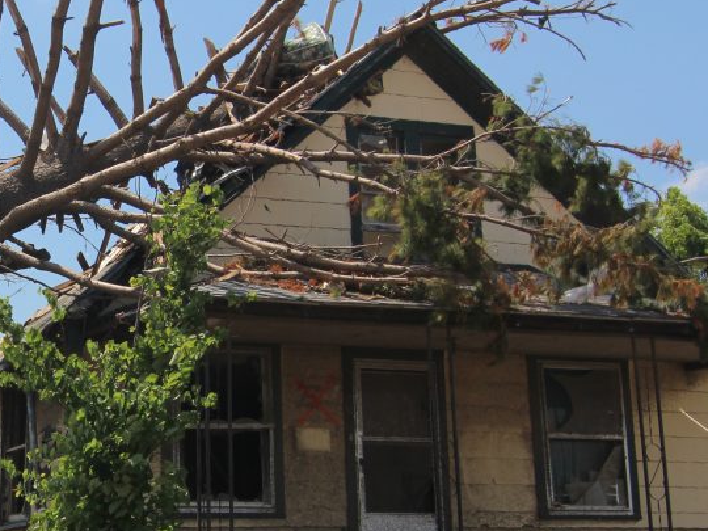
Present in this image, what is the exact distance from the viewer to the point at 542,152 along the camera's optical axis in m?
11.9

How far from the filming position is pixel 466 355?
41.9 feet

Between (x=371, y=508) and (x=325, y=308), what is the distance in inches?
106

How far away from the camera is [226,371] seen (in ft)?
39.5

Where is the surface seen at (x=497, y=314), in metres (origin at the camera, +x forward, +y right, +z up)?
(11.00, 1.24, -0.42)

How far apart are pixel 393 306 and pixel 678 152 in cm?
296

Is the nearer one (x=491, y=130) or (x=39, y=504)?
(x=39, y=504)

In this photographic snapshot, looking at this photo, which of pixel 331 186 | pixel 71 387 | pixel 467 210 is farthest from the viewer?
pixel 331 186

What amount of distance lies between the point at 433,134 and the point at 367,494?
418 cm

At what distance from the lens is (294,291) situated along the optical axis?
11175 mm

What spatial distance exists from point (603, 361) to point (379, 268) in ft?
11.9

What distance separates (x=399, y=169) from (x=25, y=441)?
214 inches

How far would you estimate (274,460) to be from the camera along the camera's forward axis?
462 inches

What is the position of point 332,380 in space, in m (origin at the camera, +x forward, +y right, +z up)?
(12.18, -0.21, -1.12)

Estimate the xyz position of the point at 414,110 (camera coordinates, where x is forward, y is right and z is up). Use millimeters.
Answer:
(14067, 676, 1730)

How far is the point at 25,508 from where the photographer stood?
42.4 feet

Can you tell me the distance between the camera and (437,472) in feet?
38.0

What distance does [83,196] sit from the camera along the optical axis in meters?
10.0

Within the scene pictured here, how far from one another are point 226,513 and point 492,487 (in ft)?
9.20

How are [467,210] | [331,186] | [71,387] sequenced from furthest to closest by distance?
[331,186] → [467,210] → [71,387]

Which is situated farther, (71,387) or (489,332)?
(489,332)

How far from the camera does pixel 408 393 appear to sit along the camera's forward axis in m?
12.7

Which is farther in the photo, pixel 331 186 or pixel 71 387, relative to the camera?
pixel 331 186
